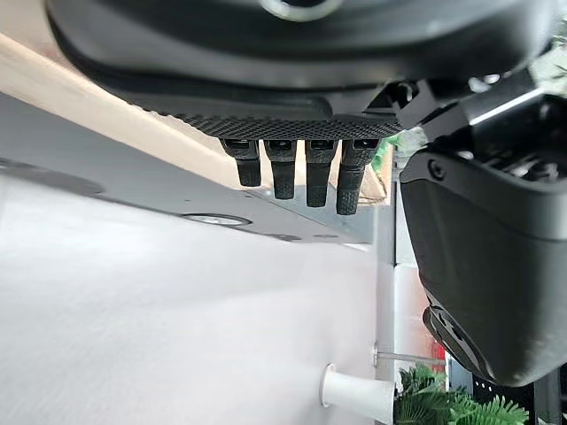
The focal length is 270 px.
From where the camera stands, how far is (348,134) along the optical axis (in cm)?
9.3

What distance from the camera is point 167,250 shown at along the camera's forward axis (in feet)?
2.573

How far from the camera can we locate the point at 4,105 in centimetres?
19.0

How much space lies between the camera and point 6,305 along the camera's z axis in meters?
0.482

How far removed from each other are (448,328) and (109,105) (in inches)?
9.48

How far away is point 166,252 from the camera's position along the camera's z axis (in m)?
0.781

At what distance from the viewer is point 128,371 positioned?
67.8 cm

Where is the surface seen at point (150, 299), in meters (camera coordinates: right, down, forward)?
(-0.399, 0.213, 0.736)

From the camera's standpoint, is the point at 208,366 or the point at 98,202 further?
the point at 208,366

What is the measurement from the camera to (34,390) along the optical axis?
0.509 meters

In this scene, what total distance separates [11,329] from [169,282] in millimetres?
341

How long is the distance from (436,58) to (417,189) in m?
0.031

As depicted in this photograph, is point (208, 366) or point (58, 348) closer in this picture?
point (58, 348)

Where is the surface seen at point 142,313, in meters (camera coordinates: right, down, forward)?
(-0.410, 0.246, 0.717)

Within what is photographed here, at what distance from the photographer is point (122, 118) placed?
208mm

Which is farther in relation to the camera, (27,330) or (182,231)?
(182,231)

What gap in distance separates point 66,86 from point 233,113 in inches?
7.17

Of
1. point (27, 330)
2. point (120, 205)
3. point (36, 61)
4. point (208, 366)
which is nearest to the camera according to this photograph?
point (36, 61)

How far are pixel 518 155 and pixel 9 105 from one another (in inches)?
11.58

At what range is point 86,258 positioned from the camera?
1.985 ft

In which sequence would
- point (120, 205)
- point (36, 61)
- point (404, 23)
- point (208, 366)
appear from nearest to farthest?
point (404, 23) < point (36, 61) < point (120, 205) < point (208, 366)

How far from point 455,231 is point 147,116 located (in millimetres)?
225

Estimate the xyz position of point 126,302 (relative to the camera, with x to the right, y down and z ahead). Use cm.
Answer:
(-43.0, 20.4, 68.1)
